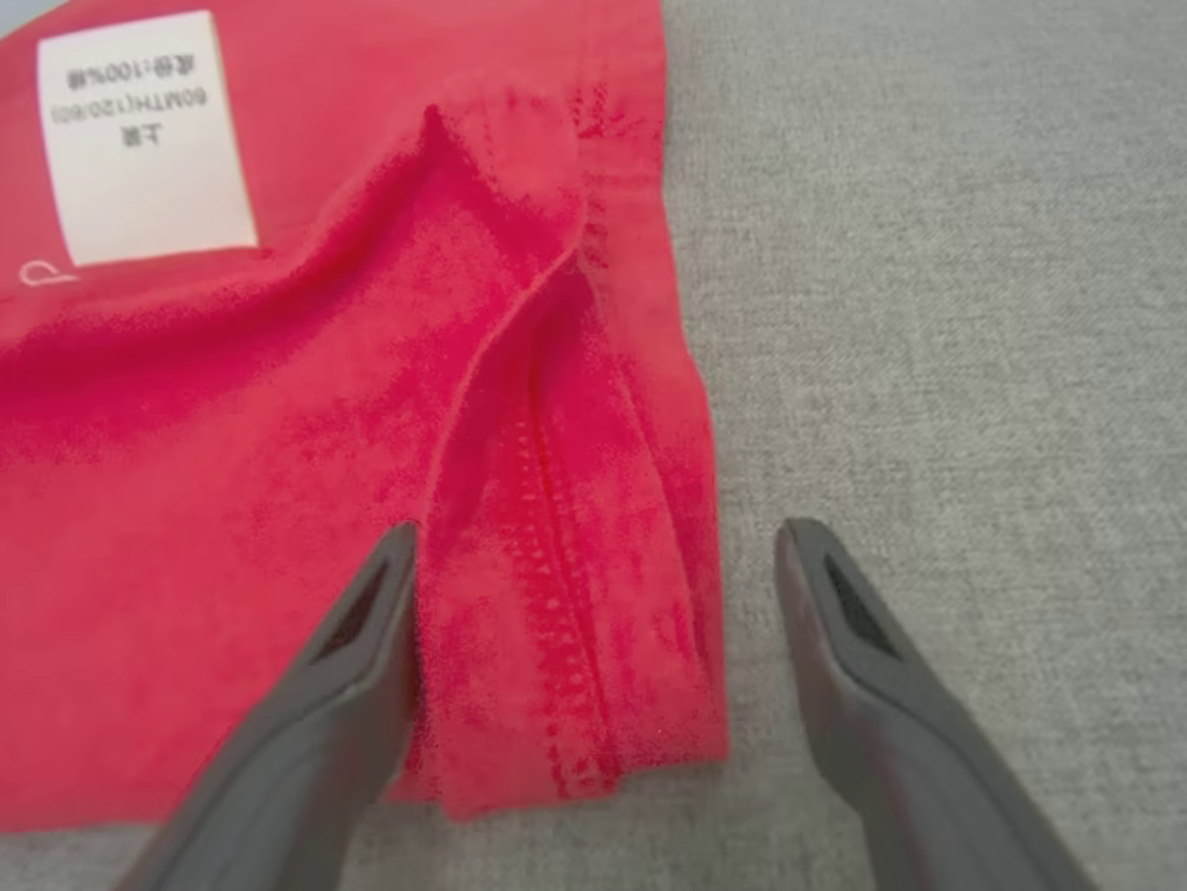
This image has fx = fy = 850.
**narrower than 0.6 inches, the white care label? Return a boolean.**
False

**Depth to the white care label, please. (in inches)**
The white care label sits about 4.5 inches away.

